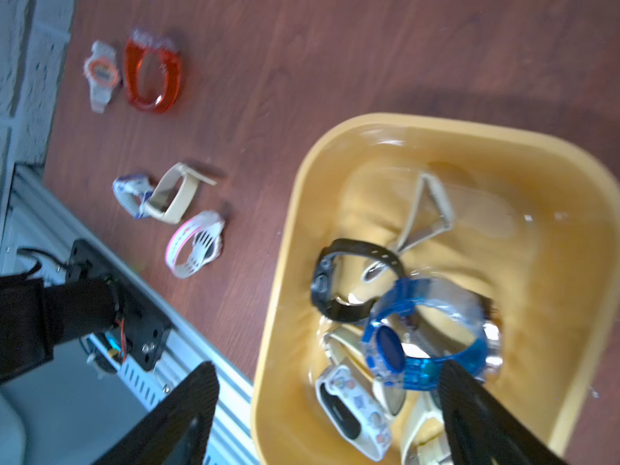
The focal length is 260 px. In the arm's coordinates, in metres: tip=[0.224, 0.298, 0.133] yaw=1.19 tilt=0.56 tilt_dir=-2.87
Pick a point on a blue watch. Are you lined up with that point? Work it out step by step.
Blue watch: at (405, 372)
Going straight down, the gripper lands at: (376, 306)
Gap right in the picture ≈ 0.019 m
Gap up in the picture ≈ -0.040 m
Picture right, in the arm's axes = (cos(yaw), sin(yaw)) = (cos(1.19), sin(1.19)) = (0.372, 0.928)
Picture up, in the arm's axes = (-sin(yaw), cos(yaw)) = (-0.928, 0.372)
Move = gap right · picture right + gap up · picture up = 0.019 · (0.372, 0.928) + (-0.040) · (-0.928, 0.372) = (0.044, 0.003) m
Goal = tip + move = (0.224, 0.298) + (0.044, 0.003) = (0.268, 0.301) m
Distance to move = √(0.044² + 0.003²) = 0.044 m
Lined up (within 0.02 m)? 0.044 ≥ 0.02, so no
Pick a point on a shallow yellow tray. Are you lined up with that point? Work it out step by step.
Shallow yellow tray: at (539, 246)
Going straight down, the gripper lands at: (376, 306)
Gap right in the picture ≈ 0.101 m
Gap up in the picture ≈ 0.039 m
Picture right, in the arm's axes = (cos(yaw), sin(yaw)) = (cos(1.19), sin(1.19)) = (0.372, 0.928)
Picture up, in the arm's axes = (-sin(yaw), cos(yaw)) = (-0.928, 0.372)
Move = gap right · picture right + gap up · picture up = 0.101 · (0.372, 0.928) + 0.039 · (-0.928, 0.372) = (0.001, 0.108) m
Goal = tip + move = (0.224, 0.298) + (0.001, 0.108) = (0.225, 0.406) m
Distance to move = √(0.001² + 0.108²) = 0.108 m
Lined up (within 0.02 m)? 0.108 ≥ 0.02, so no
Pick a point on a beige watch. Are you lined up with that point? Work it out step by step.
Beige watch: at (164, 210)
Going straight down, the gripper lands at: (376, 306)
Gap right in the picture ≈ -0.240 m
Gap up in the picture ≈ 0.062 m
Picture right, in the arm's axes = (cos(yaw), sin(yaw)) = (cos(1.19), sin(1.19)) = (0.372, 0.928)
Picture up, in the arm's axes = (-sin(yaw), cos(yaw)) = (-0.928, 0.372)
Move = gap right · picture right + gap up · picture up = -0.240 · (0.372, 0.928) + 0.062 · (-0.928, 0.372) = (-0.147, -0.200) m
Goal = tip + move = (0.224, 0.298) + (-0.147, -0.200) = (0.077, 0.098) m
Distance to move = √((-0.147)² + (-0.200)²) = 0.248 m
Lined up (within 0.02 m)? 0.248 ≥ 0.02, so no
